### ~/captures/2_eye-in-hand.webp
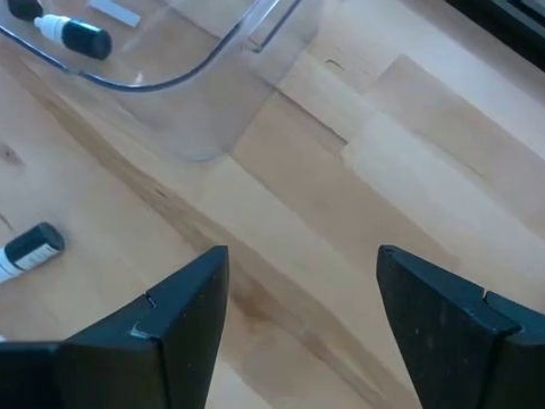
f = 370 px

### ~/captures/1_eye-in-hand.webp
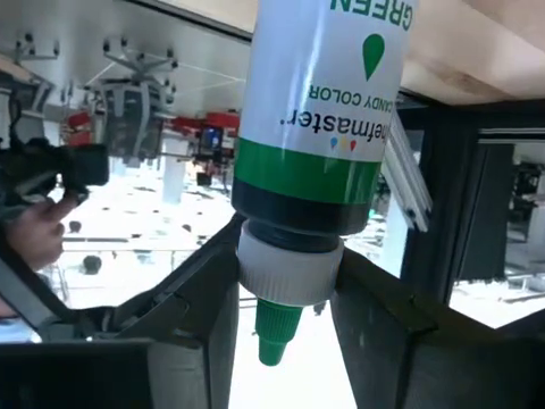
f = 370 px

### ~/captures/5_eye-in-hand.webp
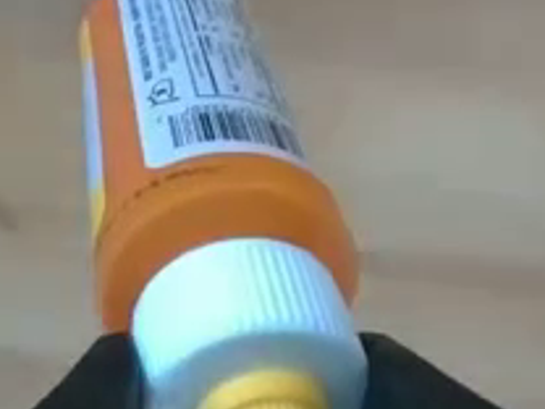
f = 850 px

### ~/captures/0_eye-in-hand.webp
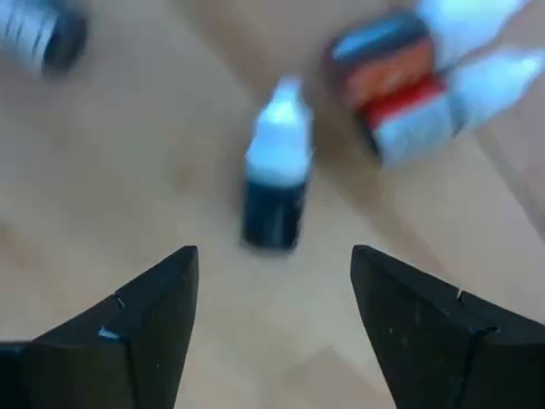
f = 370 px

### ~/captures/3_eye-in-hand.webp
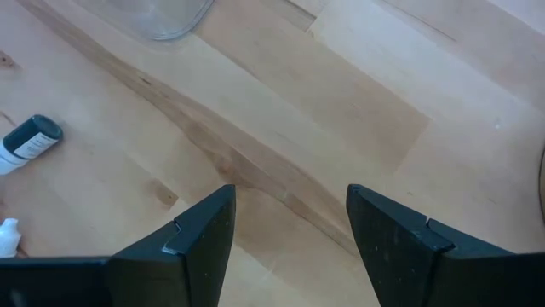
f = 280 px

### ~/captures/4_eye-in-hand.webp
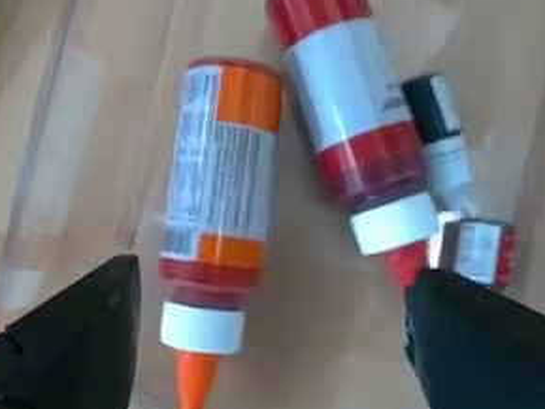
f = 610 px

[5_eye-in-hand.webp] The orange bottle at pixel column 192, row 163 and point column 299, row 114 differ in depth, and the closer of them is the orange bottle at pixel column 192, row 163.
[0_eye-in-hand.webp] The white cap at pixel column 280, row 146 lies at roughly 0.103 metres from the camera.
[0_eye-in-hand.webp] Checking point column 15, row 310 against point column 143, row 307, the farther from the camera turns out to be point column 15, row 310.
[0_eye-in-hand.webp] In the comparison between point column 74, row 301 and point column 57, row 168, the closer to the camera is point column 57, row 168.
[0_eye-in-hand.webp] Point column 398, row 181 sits 0.125 metres from the camera.
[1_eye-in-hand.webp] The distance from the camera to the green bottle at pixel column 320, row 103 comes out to 0.081 metres.
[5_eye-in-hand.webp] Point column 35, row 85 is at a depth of 0.195 metres.
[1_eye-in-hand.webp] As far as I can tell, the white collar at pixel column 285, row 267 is 0.089 metres from the camera.
